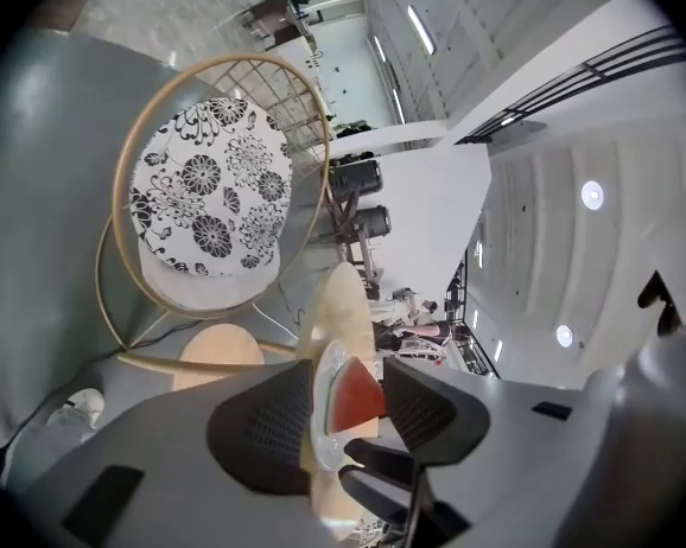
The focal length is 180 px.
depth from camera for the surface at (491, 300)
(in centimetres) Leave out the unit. 523.8
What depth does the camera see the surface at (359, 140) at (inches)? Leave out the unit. 97.0
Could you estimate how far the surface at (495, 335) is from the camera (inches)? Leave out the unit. 189.5
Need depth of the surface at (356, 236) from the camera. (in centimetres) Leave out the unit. 188.8
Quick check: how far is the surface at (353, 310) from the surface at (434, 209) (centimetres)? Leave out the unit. 371.9
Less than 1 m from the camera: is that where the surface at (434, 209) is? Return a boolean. false
